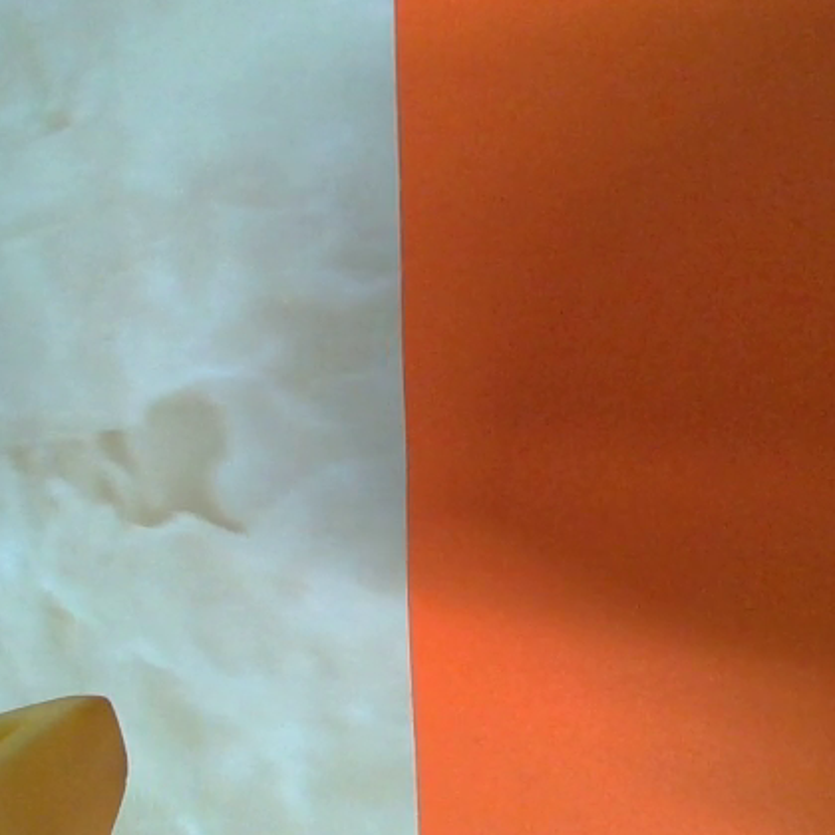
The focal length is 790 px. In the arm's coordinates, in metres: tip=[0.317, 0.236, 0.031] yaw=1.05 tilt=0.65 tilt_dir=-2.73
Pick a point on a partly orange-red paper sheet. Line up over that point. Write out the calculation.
Partly orange-red paper sheet: at (772, 233)
Going straight down, the gripper lands at: (584, 678)
Offset right in the picture ≈ 0.024 m
Offset up in the picture ≈ 0.060 m
Picture right, in the arm's axes = (cos(yaw), sin(yaw)) = (cos(1.05), sin(1.05)) = (0.498, 0.867)
Picture up, in the arm's axes = (-sin(yaw), cos(yaw)) = (-0.867, 0.498)
Move = offset right * picture right + offset up * picture up = 0.024 * (0.498, 0.867) + 0.060 * (-0.867, 0.498) = (-0.040, 0.051) m
New position = tip + move = (0.317, 0.236) + (-0.040, 0.051) = (0.277, 0.287) m
Distance to move = sqrt((-0.040)^2 + 0.051^2) = 0.065 m
Lined up before moving (within 0.02 m)? 0.065 >= 0.02, so no
